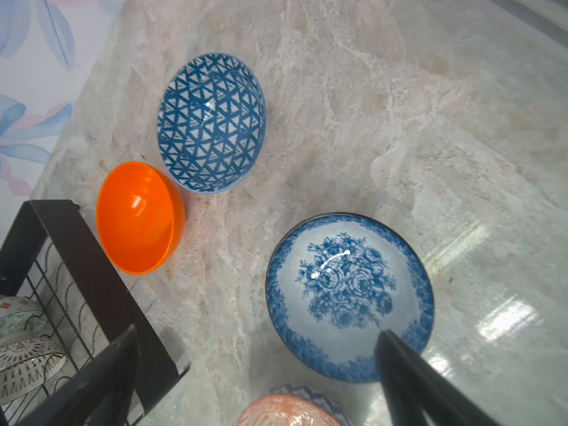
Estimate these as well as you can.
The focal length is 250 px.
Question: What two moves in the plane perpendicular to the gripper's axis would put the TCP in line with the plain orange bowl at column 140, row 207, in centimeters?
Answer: Left 13.4 cm, down 5.0 cm.

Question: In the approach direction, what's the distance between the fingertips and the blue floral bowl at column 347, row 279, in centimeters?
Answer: 11.2 cm.

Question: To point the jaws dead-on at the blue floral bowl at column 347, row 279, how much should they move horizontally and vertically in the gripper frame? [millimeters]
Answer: Right 85 mm, down 74 mm.

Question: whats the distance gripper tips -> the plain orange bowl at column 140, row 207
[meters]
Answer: 0.248 m.

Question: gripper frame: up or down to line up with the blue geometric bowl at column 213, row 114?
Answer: Up.

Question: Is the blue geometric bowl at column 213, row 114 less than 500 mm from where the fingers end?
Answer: Yep.

